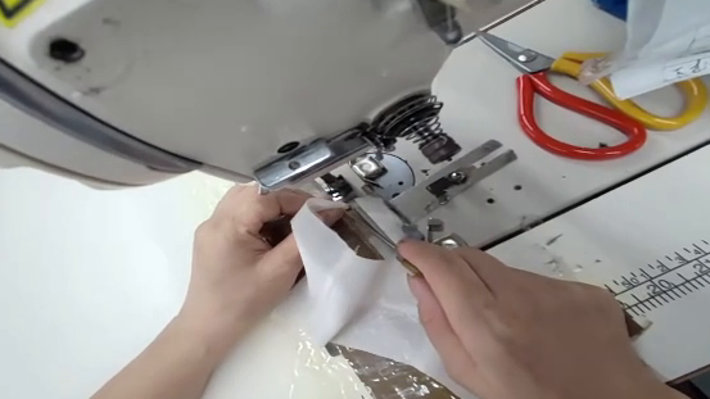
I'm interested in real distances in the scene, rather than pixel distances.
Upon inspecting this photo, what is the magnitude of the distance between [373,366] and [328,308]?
0.164ft

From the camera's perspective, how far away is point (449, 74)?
302 mm

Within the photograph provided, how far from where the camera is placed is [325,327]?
0.750 feet

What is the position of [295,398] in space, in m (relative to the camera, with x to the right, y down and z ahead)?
(-0.034, 0.152, 0.227)

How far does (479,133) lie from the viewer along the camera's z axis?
0.28 meters

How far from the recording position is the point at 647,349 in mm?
189

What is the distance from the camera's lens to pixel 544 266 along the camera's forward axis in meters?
0.22

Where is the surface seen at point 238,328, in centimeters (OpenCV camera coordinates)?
(-6.4, 9.4, 21.8)

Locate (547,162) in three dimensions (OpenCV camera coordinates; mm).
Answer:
(117, -29, 249)

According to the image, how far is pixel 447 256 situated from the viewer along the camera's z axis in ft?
0.60

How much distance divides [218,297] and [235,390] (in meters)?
0.09

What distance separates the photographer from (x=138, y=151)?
100mm

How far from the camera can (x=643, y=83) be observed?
189mm

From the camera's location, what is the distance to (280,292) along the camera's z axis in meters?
0.23

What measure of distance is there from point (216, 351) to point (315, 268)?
8.1cm
